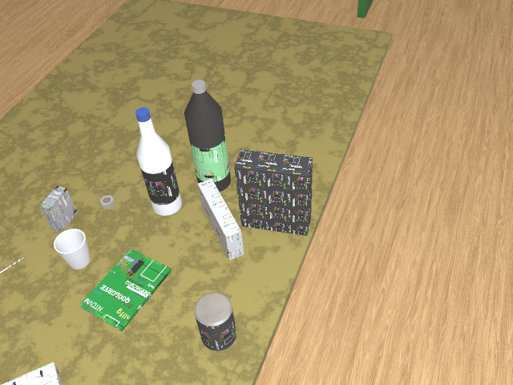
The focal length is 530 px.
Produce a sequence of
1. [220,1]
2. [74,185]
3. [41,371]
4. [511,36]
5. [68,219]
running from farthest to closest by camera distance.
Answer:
[220,1]
[511,36]
[74,185]
[68,219]
[41,371]

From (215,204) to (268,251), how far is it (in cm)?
16.6

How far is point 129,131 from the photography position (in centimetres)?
157.7

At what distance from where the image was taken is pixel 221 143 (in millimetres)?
1287

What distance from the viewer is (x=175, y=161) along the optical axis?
147.7 centimetres

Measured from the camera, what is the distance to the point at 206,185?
1283 millimetres

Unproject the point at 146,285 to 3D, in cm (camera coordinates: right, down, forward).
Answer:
(-24.6, 20.8, 119.2)

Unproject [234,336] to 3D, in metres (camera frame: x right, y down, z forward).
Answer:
(-0.045, 0.293, 1.087)

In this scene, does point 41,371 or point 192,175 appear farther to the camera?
point 192,175

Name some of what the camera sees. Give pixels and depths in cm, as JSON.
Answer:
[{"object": "nut", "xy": [107, 200], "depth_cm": 138.4}, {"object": "book", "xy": [125, 289], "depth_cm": 119.0}]

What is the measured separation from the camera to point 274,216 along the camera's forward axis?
125.1 cm

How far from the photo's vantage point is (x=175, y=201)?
1.330 metres

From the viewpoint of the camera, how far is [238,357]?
1.077 meters

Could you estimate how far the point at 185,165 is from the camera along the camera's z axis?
146.4 centimetres

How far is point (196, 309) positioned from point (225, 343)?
0.334ft

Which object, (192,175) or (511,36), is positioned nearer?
(192,175)

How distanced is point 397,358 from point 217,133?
1.227m

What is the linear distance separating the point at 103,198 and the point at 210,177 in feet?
0.928
